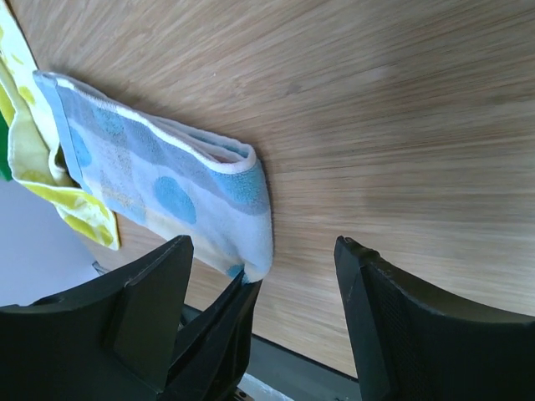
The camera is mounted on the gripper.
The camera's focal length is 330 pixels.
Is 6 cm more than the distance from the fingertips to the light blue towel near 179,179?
no
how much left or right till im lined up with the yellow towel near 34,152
31.2 cm to the left
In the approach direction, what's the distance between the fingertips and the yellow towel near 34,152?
~24.4 cm
